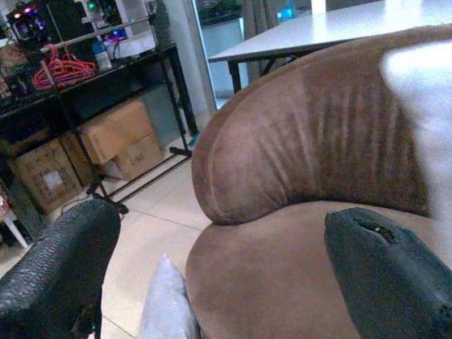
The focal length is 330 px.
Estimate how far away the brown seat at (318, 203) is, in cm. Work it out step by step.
Actual size ≈ 51.9 cm
Edge pixels: (196, 192), (426, 213)
Size in the image = √((426 − 196)² + (213 − 192)²) = 231 px
Distance = focal length × actual size ÷ size in the image = 330 × 51.9 ÷ 231 = 74.1 cm
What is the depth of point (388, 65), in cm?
70.2
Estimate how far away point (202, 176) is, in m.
0.822
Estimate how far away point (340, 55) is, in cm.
77.6
